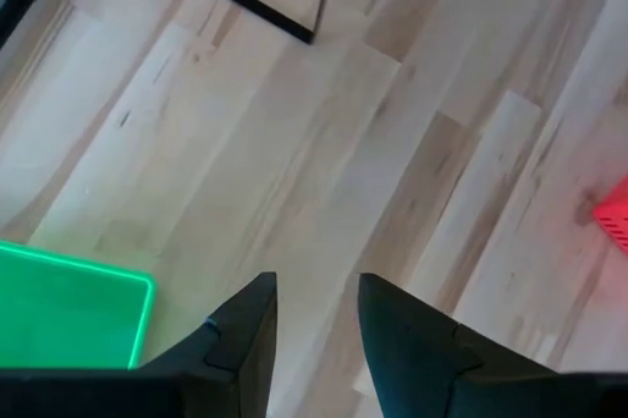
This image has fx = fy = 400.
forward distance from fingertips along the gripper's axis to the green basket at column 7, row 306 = 15 cm.
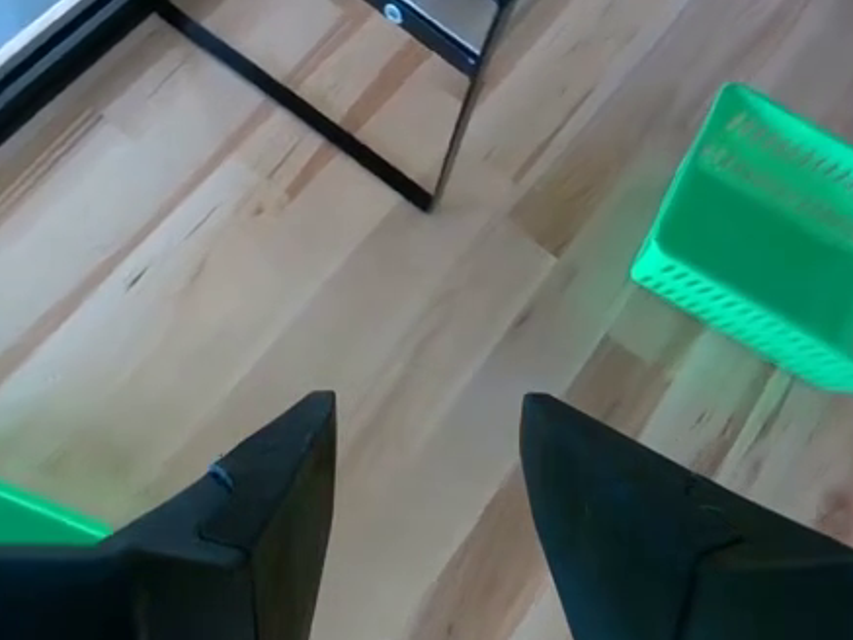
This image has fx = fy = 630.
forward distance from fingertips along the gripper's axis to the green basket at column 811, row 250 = 26 cm.
